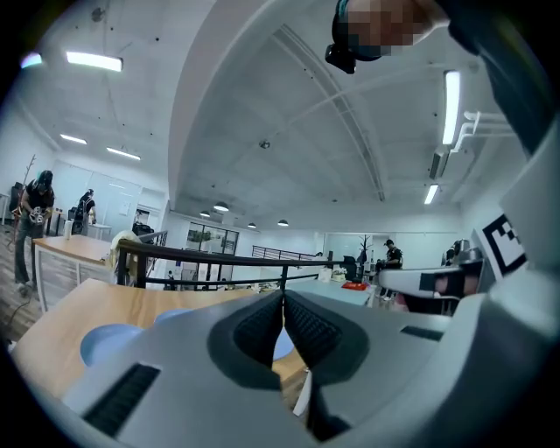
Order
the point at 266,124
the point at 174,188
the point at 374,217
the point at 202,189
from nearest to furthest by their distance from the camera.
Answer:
the point at 266,124 → the point at 174,188 → the point at 374,217 → the point at 202,189

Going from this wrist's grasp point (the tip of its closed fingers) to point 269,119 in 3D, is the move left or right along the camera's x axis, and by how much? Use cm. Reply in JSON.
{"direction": "left", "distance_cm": 22.7}

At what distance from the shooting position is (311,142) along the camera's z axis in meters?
2.646

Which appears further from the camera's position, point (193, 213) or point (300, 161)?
point (193, 213)

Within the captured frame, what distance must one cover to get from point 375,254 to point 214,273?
8.031 meters

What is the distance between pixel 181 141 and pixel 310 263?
2.359 metres

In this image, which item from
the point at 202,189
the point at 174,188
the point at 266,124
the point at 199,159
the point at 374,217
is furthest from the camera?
the point at 202,189

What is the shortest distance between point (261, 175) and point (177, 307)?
14.139 ft

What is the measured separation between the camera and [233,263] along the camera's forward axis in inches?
42.42

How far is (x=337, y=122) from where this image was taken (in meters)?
1.992

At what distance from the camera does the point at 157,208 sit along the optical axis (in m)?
3.678

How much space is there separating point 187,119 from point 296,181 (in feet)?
12.522

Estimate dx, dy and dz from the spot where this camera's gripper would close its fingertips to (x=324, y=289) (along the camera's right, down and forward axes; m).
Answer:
(0.488, 0.662, 1.252)

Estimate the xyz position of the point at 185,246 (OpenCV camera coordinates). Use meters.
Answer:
(-4.487, 0.972, 5.412)

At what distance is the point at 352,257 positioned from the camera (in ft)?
8.502

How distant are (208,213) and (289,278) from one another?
5934 mm

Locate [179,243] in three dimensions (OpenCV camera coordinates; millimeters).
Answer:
(-4691, 840, 5281)

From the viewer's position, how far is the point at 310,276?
6.167ft

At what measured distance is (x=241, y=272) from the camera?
7.198 metres

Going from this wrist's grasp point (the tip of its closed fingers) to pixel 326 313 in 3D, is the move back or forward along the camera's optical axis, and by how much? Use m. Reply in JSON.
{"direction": "back", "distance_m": 0.042}

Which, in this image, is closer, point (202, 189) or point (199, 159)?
point (199, 159)

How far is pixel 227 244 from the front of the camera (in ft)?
20.581

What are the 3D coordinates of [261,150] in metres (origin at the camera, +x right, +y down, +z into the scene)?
(-0.488, -1.954, 3.106)

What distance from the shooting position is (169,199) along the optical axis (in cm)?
377.7

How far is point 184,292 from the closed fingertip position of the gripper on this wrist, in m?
0.945

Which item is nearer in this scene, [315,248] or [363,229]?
[363,229]

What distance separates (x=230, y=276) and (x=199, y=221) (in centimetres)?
351.3
